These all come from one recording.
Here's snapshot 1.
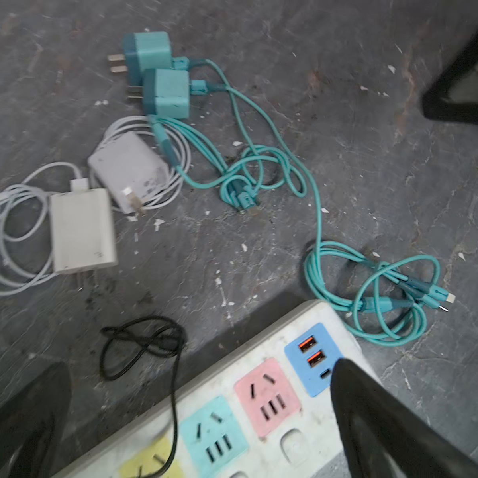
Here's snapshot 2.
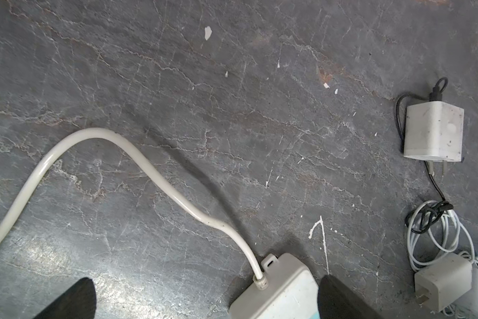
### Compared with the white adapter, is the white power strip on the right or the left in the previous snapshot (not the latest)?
Right

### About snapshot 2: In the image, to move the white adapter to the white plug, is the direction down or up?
Down

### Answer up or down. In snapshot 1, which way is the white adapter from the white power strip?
Up

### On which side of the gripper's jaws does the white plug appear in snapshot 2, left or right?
Right

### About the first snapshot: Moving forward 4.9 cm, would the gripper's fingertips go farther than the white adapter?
No

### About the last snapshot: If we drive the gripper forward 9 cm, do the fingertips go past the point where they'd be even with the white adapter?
No

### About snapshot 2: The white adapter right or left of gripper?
Right

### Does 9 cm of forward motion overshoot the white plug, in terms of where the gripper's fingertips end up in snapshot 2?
No

